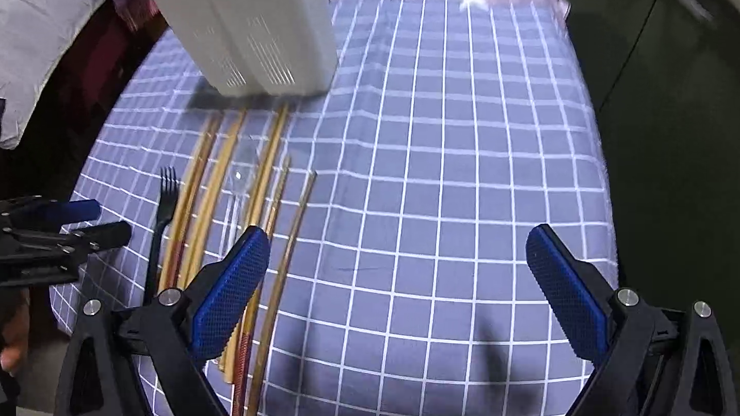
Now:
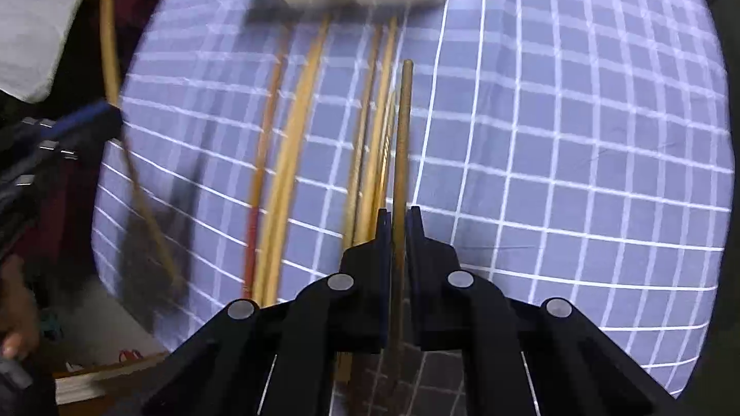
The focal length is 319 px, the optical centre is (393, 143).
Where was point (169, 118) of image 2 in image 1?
[123, 174]
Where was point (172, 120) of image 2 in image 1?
[125, 176]
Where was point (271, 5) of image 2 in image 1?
[209, 93]
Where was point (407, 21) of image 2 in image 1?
[300, 105]
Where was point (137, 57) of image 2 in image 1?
[105, 127]
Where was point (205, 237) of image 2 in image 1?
[141, 266]
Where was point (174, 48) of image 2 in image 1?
[134, 122]
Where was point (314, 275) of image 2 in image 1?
hidden
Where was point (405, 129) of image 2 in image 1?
[289, 182]
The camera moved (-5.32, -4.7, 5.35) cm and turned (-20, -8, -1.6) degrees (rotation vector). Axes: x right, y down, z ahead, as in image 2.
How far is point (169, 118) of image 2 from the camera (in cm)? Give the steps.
Match in image 1: (123, 174)
Lens distortion: too large to triangulate
Depth ≈ 23.9 cm
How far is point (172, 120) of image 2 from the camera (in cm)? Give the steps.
Match in image 1: (125, 176)
Lens distortion: too large to triangulate
Depth ≈ 23.7 cm
